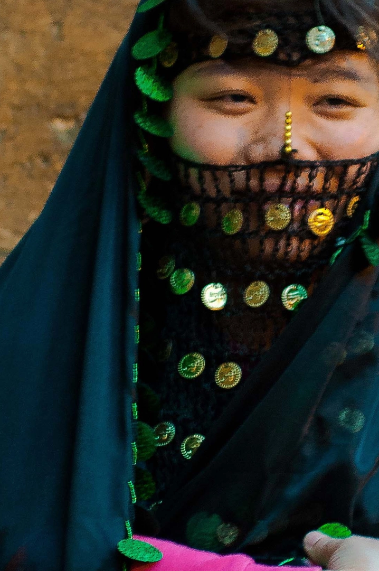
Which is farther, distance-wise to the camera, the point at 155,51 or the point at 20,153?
the point at 20,153

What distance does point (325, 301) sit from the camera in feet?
9.31

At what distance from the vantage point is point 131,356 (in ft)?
9.24

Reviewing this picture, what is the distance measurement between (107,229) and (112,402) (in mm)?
298

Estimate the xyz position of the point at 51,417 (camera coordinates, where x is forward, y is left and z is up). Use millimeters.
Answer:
(2750, 181, -173)

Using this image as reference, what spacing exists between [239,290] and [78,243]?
0.79ft

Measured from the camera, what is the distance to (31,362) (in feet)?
9.31

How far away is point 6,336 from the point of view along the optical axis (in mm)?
2931

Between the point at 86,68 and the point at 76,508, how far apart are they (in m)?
2.28

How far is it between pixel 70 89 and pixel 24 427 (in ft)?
6.77

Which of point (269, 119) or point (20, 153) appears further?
point (20, 153)

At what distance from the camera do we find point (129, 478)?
2.67m

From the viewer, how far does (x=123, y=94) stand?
121 inches

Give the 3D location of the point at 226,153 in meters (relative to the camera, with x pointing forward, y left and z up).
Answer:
(2.89, -0.05, 0.18)

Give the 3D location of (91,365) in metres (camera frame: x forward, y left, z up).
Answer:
(2.74, 0.13, -0.10)

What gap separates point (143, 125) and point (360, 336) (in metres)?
0.46

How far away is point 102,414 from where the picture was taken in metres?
2.69

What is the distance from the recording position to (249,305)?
2.96 metres

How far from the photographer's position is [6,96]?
4686 millimetres

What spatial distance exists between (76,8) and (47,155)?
1.09ft

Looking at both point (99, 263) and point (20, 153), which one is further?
point (20, 153)
